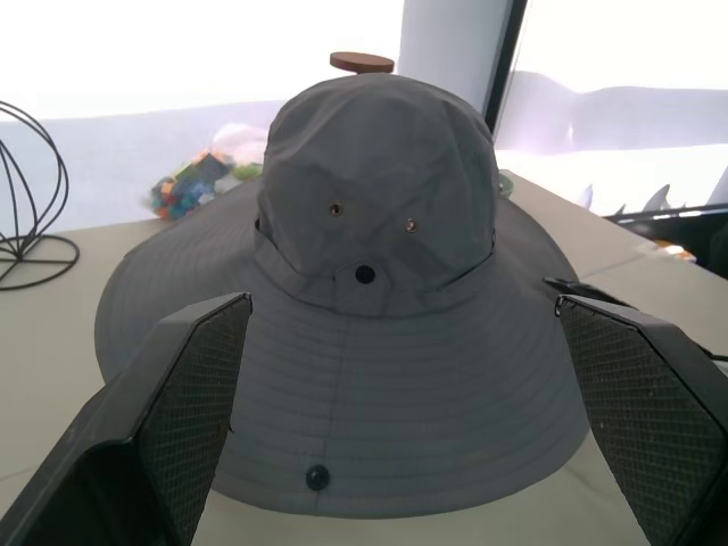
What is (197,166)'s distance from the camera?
0.619m

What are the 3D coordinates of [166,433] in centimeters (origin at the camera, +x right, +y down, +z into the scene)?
(-2.8, 2.3, 6.3)

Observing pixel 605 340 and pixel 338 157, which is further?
pixel 338 157

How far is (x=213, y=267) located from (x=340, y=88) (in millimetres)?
118

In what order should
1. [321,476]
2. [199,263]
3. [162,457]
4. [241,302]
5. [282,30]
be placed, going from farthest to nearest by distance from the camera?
[282,30]
[199,263]
[321,476]
[241,302]
[162,457]

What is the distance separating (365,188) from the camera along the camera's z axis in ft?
0.693

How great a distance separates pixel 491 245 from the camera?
0.800 ft

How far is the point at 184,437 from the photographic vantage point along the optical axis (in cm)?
6.9

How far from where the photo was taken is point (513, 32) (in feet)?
3.138

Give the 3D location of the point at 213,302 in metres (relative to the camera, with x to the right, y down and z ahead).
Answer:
(-0.030, 0.005, 0.089)

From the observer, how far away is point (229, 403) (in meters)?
0.089

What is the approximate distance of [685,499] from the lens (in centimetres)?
6.5

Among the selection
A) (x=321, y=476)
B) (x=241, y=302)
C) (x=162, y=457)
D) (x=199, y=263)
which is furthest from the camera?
(x=199, y=263)

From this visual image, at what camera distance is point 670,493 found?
0.068 meters

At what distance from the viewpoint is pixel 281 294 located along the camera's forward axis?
0.230 meters

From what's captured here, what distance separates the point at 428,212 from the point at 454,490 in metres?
0.121

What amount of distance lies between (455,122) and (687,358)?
18.0 centimetres

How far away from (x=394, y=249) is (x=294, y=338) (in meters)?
0.064

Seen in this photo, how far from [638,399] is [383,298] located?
0.492 ft

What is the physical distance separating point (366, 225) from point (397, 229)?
0.015 meters

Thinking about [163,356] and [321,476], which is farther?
[321,476]

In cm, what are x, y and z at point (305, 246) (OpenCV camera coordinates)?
(-2.9, -1.4, 22.3)

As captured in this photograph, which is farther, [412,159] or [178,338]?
[412,159]
